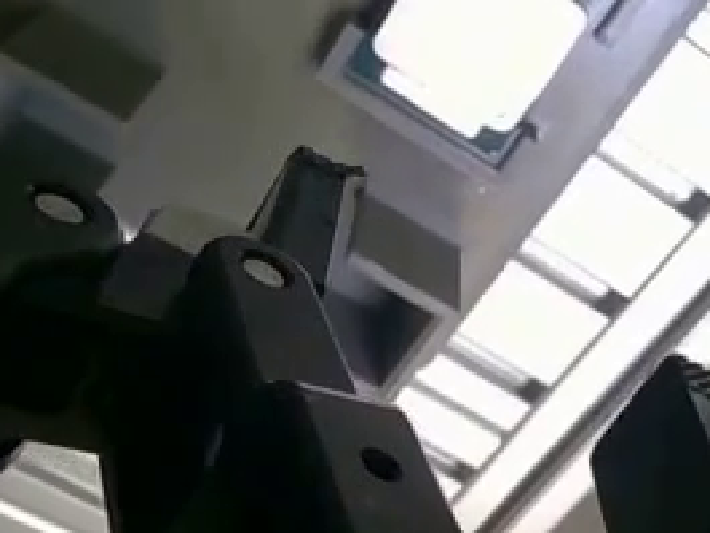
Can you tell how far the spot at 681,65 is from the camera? about 0.280 m
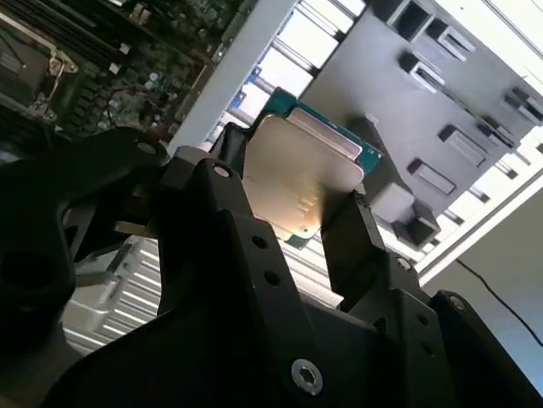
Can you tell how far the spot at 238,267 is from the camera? about 0.078 m
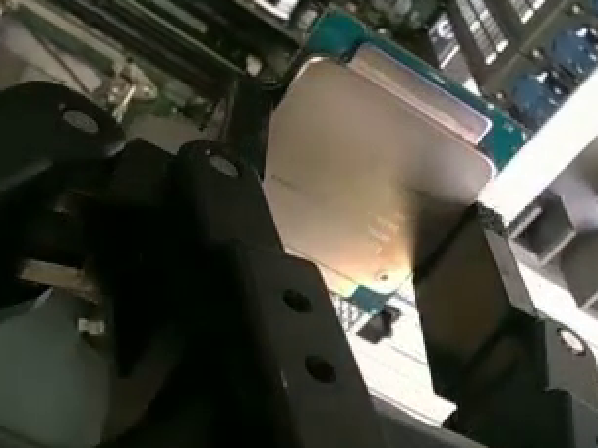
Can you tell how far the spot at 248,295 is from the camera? about 0.084 m
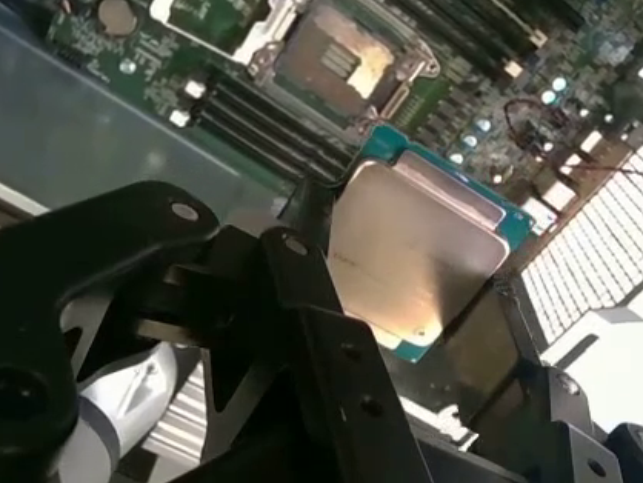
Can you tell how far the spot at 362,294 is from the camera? about 0.150 m
